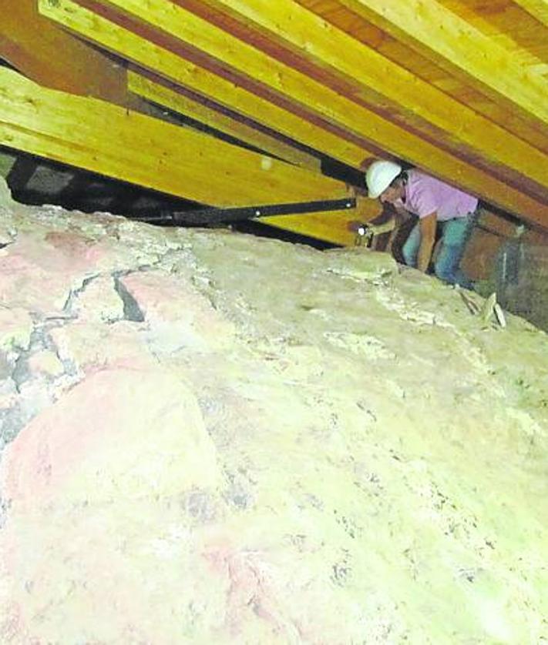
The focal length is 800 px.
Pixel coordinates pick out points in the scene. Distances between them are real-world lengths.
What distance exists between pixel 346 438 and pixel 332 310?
0.71 m

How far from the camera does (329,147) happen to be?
11.7ft

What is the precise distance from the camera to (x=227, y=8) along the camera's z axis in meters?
2.16

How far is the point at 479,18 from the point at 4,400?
1.64 metres

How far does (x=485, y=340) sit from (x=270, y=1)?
123 centimetres

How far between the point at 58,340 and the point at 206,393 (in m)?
0.35

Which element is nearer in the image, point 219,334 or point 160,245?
point 219,334

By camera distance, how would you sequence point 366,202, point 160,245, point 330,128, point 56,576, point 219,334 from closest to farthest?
point 56,576, point 219,334, point 160,245, point 330,128, point 366,202

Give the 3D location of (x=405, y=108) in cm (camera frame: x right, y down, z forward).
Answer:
(43, -71, 262)

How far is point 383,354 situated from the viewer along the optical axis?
7.34 feet

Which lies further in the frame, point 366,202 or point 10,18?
point 366,202

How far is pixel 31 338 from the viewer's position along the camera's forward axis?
1741 millimetres

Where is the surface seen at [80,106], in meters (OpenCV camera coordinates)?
(-0.78, -0.87, 3.19)

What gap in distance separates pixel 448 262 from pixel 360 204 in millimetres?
607

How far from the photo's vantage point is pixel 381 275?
2.84 meters

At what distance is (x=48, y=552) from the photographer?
4.24 feet

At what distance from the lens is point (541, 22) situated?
6.87 feet

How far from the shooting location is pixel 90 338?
178 centimetres

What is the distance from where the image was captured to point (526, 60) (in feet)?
7.88

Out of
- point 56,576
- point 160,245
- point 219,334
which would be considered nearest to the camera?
point 56,576

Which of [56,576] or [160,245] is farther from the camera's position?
[160,245]

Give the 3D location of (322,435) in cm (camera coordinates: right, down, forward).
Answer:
(11, 25, 176)

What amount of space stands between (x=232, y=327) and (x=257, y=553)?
81 cm
